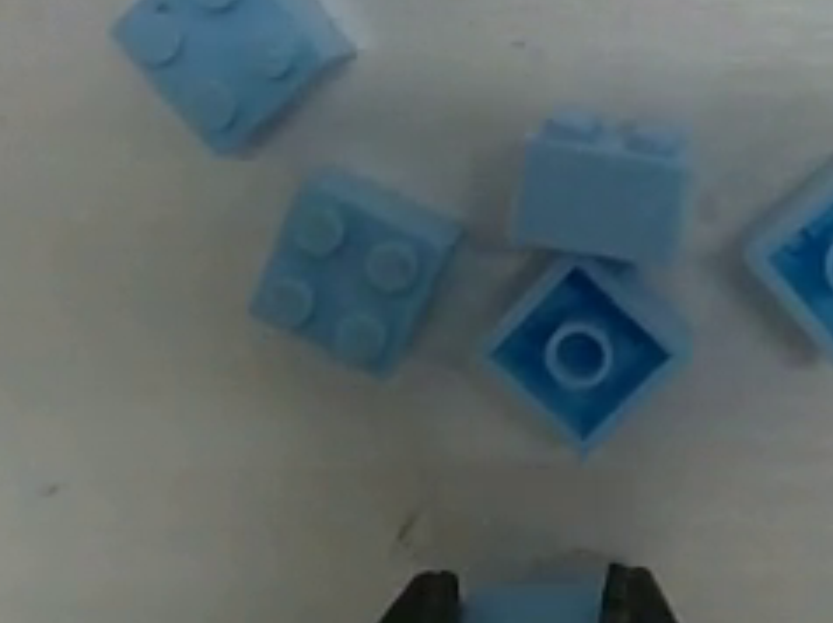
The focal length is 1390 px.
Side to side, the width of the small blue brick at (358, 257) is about 16 mm.
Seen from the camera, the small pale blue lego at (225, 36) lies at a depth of 131 mm.
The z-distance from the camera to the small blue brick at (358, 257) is 139 mm.
